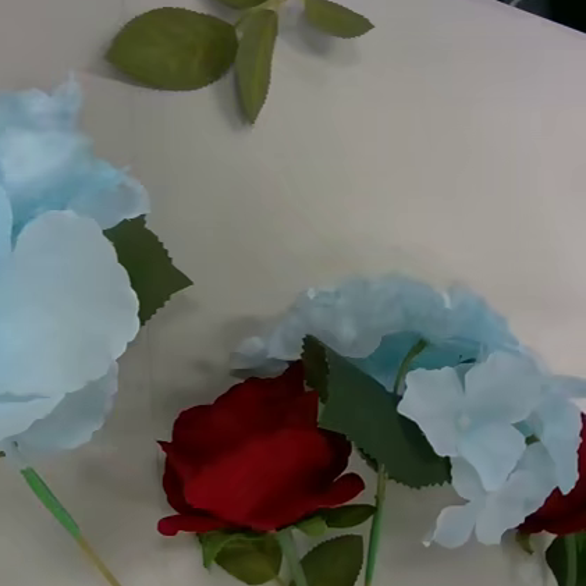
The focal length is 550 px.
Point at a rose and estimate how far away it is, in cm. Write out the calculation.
Pixel: (252, 450)
Opposite edges: (222, 396), (270, 531)
Size in the image = √((270 - 222)² + (531 - 396)²) = 143 px
Physical size ≈ 5.9 cm
Depth = focal length × physical size / size in the image = 550 × 5.9 / 143 = 22.7 cm
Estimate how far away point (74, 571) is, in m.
0.24
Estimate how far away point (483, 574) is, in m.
0.35
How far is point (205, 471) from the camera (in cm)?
20.7
